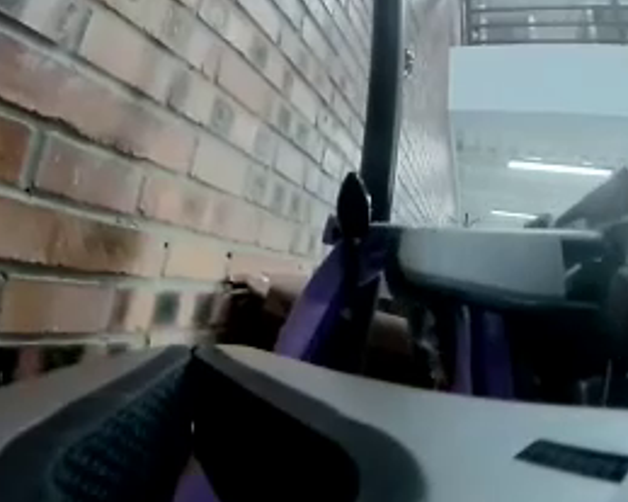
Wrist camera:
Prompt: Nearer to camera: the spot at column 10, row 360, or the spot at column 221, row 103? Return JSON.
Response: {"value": "spot at column 10, row 360"}

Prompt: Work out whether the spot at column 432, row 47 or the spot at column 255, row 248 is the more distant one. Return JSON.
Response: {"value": "spot at column 432, row 47"}

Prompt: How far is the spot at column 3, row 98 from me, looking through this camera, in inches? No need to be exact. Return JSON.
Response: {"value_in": 7}

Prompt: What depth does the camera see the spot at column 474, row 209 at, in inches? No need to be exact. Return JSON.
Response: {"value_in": 231}

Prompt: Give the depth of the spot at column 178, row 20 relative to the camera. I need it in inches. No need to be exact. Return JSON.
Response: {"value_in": 13}

